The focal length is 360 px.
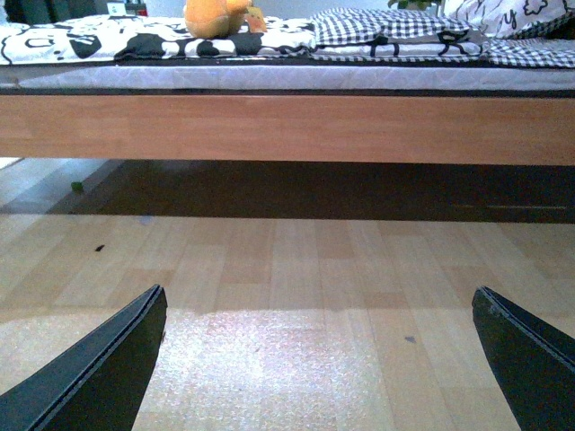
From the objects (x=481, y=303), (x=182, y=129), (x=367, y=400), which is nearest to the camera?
(x=481, y=303)

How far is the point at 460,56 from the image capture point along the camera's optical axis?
0.892m

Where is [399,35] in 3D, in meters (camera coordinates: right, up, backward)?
(0.289, 0.477, -0.918)

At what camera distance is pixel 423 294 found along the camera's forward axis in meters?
0.908

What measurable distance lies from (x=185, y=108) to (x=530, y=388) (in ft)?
3.002

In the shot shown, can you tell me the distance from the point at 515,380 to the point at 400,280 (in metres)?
0.911

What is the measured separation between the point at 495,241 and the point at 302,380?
75.1 centimetres

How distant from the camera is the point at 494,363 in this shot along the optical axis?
0.302ft

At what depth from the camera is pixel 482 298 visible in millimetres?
97

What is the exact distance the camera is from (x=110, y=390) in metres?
0.075

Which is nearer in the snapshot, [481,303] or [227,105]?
[481,303]

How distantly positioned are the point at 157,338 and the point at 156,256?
3.263ft

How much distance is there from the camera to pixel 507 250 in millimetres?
1040

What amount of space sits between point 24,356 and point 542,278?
1.241 metres

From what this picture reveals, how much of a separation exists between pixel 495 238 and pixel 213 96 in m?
0.918

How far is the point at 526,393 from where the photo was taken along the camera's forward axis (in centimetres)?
8.2

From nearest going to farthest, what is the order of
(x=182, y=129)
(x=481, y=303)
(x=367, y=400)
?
(x=481, y=303)
(x=367, y=400)
(x=182, y=129)

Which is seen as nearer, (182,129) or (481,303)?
(481,303)

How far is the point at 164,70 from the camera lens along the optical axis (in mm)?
868

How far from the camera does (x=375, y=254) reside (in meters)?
1.036

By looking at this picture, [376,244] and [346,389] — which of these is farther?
[376,244]

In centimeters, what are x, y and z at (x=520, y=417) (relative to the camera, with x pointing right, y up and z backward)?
(5.6, -4.7, -8.5)

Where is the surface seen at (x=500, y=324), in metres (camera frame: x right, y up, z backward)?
(0.054, -0.026, -0.089)
